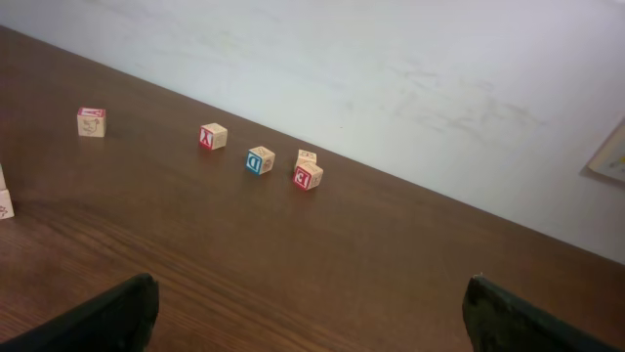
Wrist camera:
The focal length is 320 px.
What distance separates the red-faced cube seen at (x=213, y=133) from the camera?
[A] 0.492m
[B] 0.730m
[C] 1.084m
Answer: [A] 0.492m
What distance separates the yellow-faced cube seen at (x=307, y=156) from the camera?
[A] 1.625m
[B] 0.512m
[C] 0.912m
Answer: [B] 0.512m
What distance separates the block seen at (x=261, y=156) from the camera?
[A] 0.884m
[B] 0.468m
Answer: [B] 0.468m
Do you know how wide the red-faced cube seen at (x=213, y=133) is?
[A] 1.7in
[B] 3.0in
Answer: [A] 1.7in
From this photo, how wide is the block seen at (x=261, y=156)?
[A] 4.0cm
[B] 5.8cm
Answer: [A] 4.0cm
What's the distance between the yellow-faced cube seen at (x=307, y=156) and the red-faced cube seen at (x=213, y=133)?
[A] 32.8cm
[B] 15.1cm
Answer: [B] 15.1cm
